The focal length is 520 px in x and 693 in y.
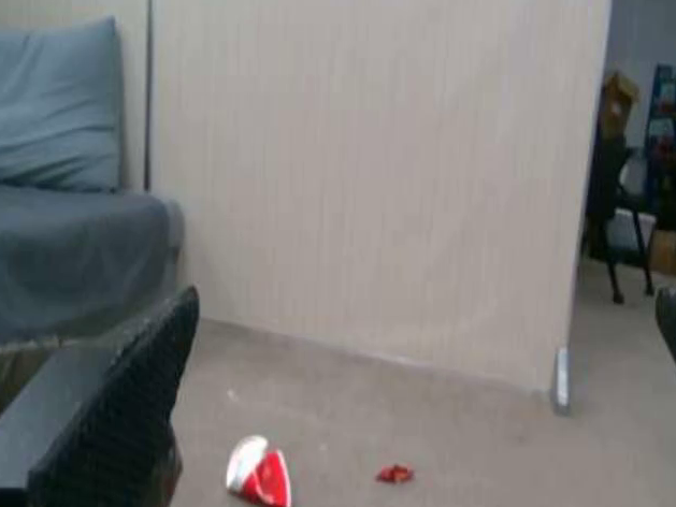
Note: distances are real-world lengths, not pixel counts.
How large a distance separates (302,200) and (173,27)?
56.3cm

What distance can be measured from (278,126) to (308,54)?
0.187 m

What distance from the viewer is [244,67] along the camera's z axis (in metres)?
1.646

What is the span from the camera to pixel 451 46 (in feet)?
4.777

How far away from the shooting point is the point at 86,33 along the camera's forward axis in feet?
5.501

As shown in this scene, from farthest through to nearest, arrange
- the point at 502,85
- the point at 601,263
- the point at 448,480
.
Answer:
the point at 601,263, the point at 502,85, the point at 448,480

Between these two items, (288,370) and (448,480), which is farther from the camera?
(288,370)

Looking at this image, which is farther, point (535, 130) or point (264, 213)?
point (264, 213)

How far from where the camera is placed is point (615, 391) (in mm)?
1586

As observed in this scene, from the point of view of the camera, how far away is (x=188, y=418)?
3.868 feet

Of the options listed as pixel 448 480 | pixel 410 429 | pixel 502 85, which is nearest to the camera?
pixel 448 480

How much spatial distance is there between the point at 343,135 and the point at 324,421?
67.2 centimetres

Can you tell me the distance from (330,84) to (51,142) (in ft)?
2.643

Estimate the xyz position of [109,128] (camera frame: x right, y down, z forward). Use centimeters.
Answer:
(-69.6, -28.5, 167.9)

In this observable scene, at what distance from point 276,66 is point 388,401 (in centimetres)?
82.0

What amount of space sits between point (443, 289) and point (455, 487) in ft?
2.026

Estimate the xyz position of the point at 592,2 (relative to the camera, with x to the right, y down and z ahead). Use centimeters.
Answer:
(65.8, -48.7, 132.1)

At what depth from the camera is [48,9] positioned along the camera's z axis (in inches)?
70.24

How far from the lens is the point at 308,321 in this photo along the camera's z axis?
5.597ft

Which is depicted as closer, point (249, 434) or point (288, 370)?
point (249, 434)

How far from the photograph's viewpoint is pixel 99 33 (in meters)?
1.687

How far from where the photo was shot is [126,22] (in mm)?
1720

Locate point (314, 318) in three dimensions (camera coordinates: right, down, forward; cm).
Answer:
(-7.4, 16.0, 170.0)
